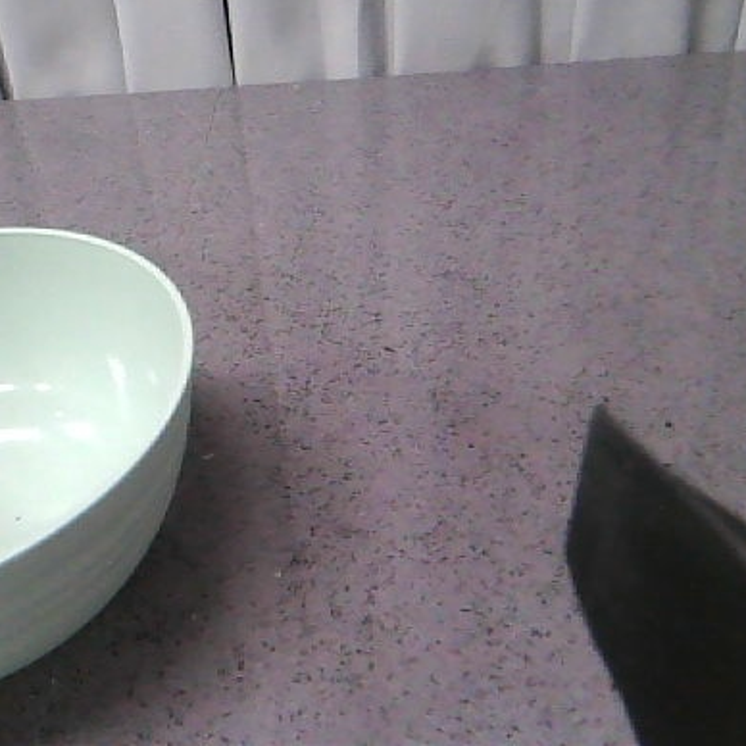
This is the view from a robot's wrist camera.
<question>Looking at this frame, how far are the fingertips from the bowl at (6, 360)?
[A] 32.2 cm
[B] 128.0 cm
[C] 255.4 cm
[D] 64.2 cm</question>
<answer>A</answer>
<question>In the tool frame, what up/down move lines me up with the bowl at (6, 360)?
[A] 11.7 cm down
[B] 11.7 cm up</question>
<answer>A</answer>
